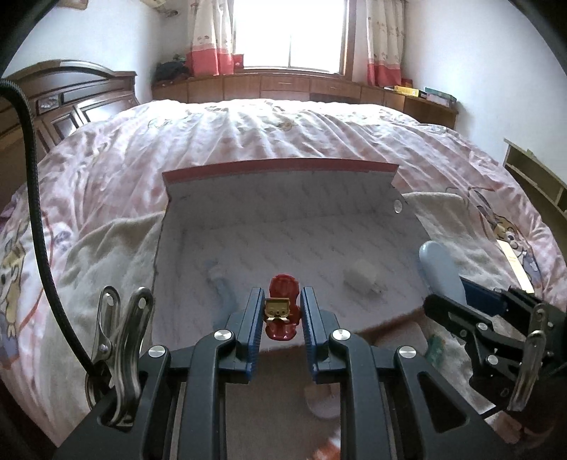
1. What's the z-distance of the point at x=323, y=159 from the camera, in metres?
0.221 metres
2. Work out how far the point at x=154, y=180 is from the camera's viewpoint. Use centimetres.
34.4 centimetres
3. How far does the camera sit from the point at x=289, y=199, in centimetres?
25.7 centimetres
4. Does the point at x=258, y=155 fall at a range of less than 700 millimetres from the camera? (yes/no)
yes
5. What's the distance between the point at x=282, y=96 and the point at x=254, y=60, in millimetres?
748 millimetres
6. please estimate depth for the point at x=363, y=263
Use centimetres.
21.4 centimetres
